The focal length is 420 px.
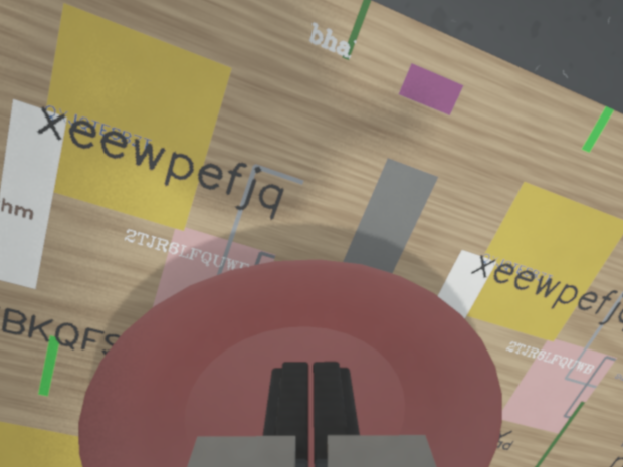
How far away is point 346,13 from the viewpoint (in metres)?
0.151

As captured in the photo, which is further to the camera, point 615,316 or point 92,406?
point 615,316

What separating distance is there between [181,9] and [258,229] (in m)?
0.085

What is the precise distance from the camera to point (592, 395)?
23.0 centimetres

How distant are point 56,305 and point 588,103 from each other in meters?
0.236

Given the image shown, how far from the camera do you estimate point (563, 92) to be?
16.9 centimetres

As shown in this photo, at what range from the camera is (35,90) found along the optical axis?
0.495ft

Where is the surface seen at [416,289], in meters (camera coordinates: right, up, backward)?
(0.042, -0.023, -0.170)

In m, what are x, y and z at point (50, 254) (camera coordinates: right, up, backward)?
(-0.106, -0.009, -0.173)

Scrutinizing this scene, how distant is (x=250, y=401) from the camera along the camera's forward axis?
20.4cm

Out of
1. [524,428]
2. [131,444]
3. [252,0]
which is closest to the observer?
[252,0]

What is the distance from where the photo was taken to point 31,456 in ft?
0.685

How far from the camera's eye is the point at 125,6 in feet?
0.473

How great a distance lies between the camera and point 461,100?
16.7cm

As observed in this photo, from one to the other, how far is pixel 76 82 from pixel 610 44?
0.661 feet

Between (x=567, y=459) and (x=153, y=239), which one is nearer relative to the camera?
(x=153, y=239)
